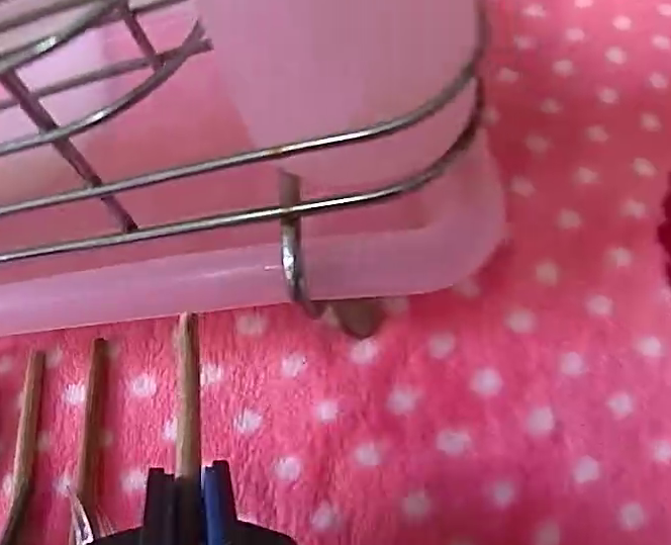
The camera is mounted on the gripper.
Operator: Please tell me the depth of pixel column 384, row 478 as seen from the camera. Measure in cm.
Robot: approx. 14.6cm
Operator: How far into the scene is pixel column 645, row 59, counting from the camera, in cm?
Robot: approx. 18.9cm
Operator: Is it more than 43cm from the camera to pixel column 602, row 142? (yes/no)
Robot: no
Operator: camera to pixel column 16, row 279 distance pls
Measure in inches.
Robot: approx. 6.0in
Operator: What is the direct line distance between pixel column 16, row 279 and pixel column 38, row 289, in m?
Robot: approx. 0.009m
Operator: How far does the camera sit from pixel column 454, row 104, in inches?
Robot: approx. 5.0in
